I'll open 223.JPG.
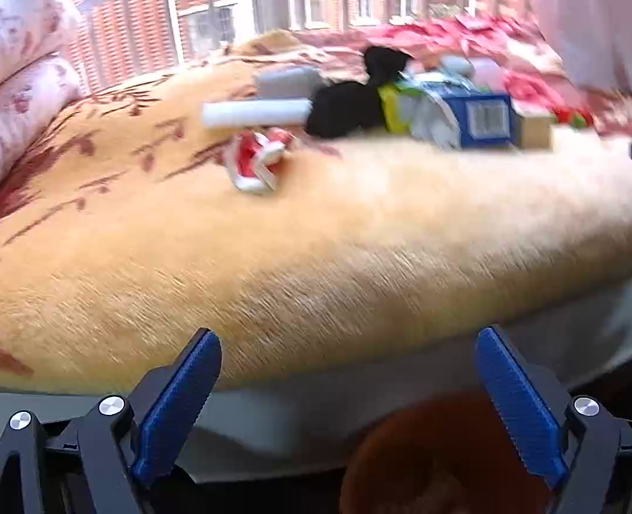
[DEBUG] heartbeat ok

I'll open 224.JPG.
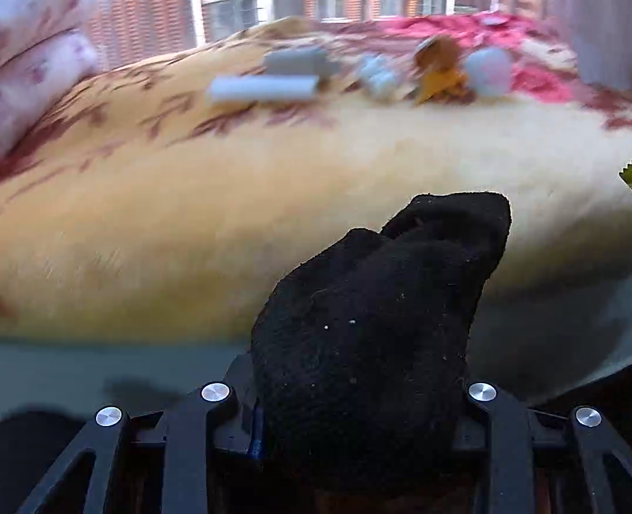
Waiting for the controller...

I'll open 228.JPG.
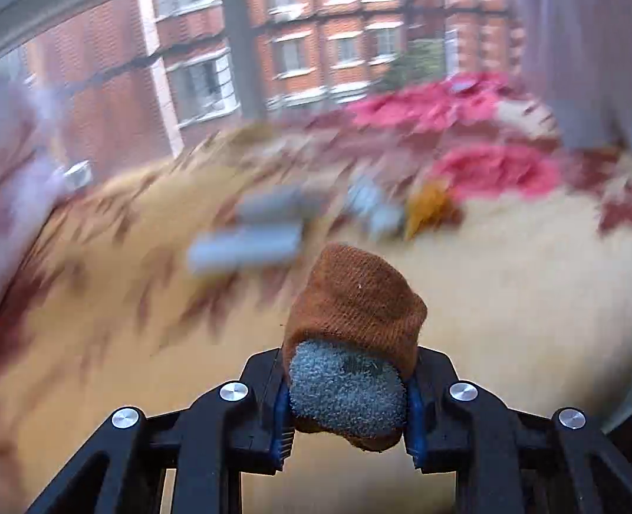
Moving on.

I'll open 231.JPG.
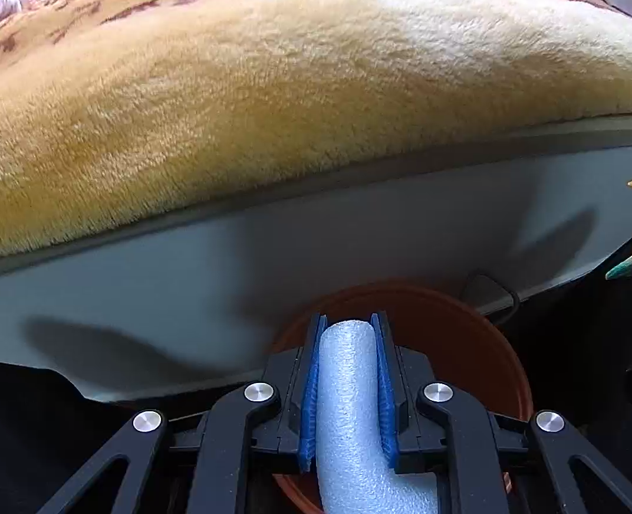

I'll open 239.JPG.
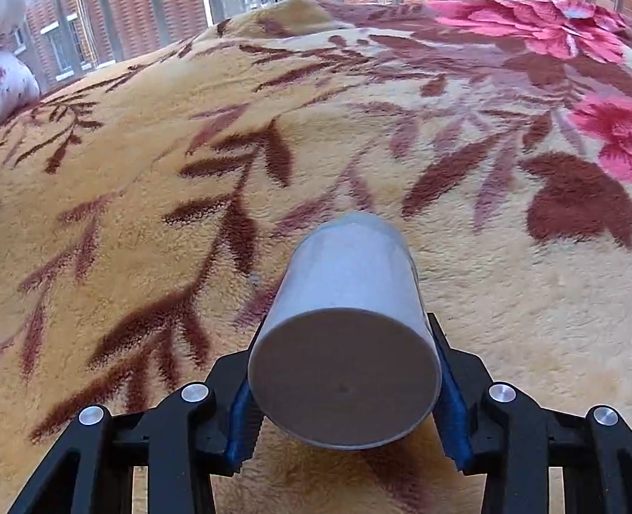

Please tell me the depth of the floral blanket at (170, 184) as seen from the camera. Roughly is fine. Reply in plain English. The distance from the camera to the floral blanket at (170, 184) comes out to 21 centimetres.
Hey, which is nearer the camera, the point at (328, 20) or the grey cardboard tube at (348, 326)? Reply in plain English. Between the point at (328, 20) and the grey cardboard tube at (348, 326), the one more in the foreground is the grey cardboard tube at (348, 326).
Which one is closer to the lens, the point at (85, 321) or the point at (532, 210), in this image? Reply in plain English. Measured from the camera, the closer of the point at (85, 321) and the point at (532, 210) is the point at (85, 321).
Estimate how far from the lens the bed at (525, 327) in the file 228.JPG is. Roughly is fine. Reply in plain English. The bed at (525, 327) in the file 228.JPG sits 23 centimetres from the camera.
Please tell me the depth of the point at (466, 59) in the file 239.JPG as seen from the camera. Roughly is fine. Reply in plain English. Measured from the camera, the point at (466, 59) in the file 239.JPG is 32 centimetres away.
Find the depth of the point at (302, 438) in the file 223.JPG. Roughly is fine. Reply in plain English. The z-distance from the camera to the point at (302, 438) in the file 223.JPG is 37 centimetres.
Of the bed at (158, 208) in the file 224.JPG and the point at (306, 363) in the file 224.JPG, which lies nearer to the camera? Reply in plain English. For the bed at (158, 208) in the file 224.JPG versus the point at (306, 363) in the file 224.JPG, closer to the camera is the point at (306, 363) in the file 224.JPG.
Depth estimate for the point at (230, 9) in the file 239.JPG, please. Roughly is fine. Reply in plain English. The point at (230, 9) in the file 239.JPG is at a depth of 52 centimetres.
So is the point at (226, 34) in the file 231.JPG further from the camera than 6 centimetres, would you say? Yes.
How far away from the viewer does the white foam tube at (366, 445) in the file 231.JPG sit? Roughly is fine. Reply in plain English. The z-distance from the camera to the white foam tube at (366, 445) in the file 231.JPG is 8 centimetres.
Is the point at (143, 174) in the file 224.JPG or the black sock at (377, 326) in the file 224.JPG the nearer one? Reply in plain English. Comparing the point at (143, 174) in the file 224.JPG and the black sock at (377, 326) in the file 224.JPG, the smaller distance from the camera belongs to the black sock at (377, 326) in the file 224.JPG.
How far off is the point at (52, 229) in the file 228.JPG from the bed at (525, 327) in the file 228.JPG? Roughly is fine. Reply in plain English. The distance separating the bed at (525, 327) in the file 228.JPG and the point at (52, 229) in the file 228.JPG is roughly 69 centimetres.
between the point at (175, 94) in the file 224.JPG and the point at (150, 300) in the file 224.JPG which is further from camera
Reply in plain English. In terms of distance to the camera, between the point at (175, 94) in the file 224.JPG and the point at (150, 300) in the file 224.JPG the larger belongs to the point at (175, 94) in the file 224.JPG.
